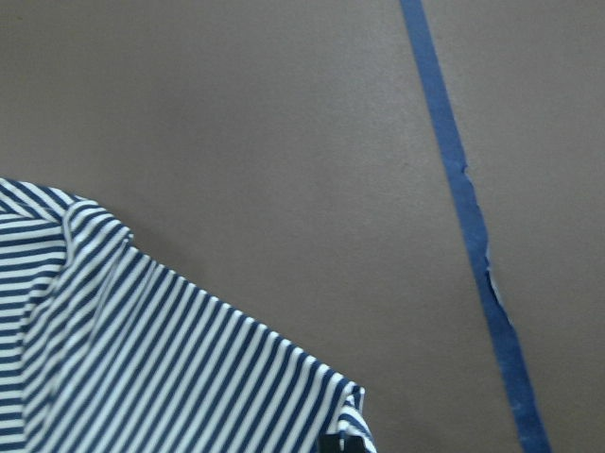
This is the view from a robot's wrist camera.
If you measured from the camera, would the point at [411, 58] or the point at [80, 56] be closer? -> the point at [411, 58]
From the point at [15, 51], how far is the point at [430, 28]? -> 23.1 cm
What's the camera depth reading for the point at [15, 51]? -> 25.1 cm
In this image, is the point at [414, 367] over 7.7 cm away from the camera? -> yes
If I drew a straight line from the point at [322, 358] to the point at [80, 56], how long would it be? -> 20.9 cm
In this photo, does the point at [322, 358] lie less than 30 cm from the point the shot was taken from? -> yes
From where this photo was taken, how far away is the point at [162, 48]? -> 23.5 cm
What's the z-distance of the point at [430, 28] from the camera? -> 21.3 cm
